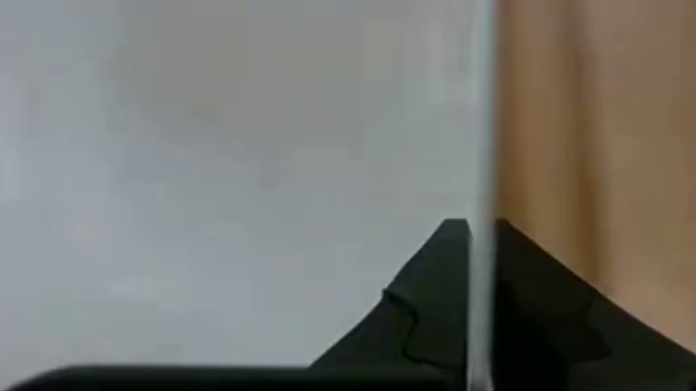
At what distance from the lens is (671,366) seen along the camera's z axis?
0.185 feet

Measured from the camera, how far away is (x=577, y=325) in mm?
65

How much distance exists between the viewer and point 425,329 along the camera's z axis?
6.6 centimetres

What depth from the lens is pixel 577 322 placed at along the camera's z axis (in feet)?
0.217

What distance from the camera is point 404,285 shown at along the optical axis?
0.255 ft

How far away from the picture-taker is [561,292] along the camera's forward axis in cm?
7.4
